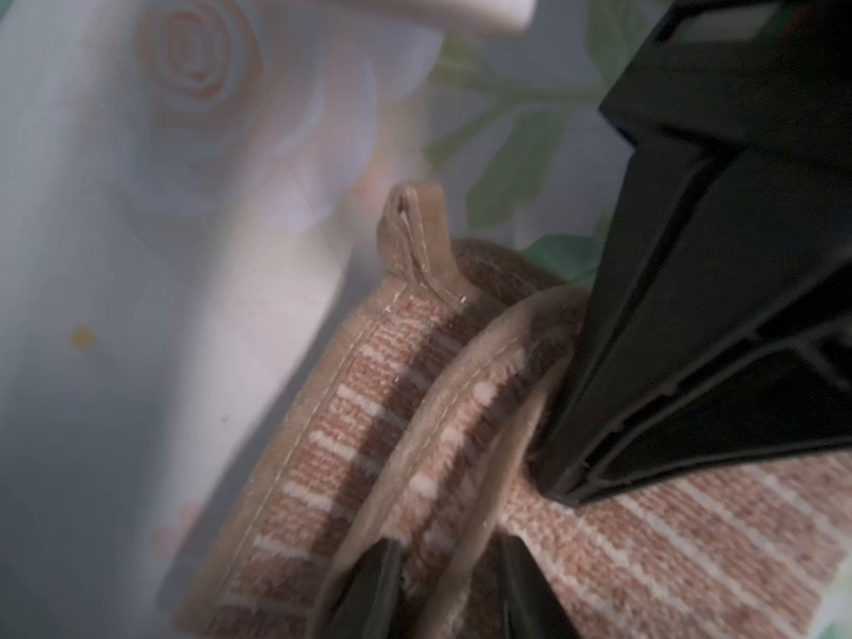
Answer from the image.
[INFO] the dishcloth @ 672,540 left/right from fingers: 55 mm right
